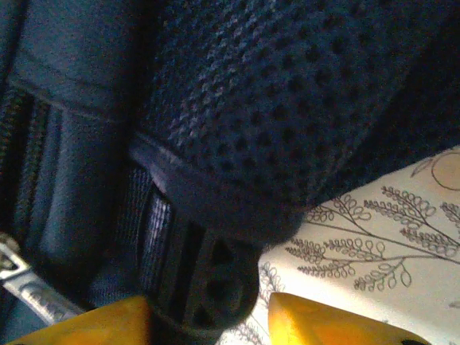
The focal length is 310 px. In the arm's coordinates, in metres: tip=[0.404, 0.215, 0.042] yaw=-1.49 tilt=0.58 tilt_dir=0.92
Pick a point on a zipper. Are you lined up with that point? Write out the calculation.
Zipper: at (15, 150)
Spot straight below the gripper: (211, 309)
Gap right in the image ≈ -0.064 m
Gap up in the image ≈ 0.049 m
Image right, in the arm's axes = (cos(yaw), sin(yaw)) = (cos(-1.49), sin(-1.49)) = (0.081, -0.997)
Image up, in the arm's axes = (-sin(yaw), cos(yaw)) = (0.997, 0.081)
Move = gap right × image right + gap up × image up = -0.064 × (0.081, -0.997) + 0.049 × (0.997, 0.081) = (0.044, 0.068) m
Target = tip + move = (0.404, 0.215) + (0.044, 0.068) = (0.448, 0.283) m
Distance to move = √(0.044² + 0.068²) = 0.081 m
Lined up (within 0.02 m)? 0.081 ≥ 0.02, so no
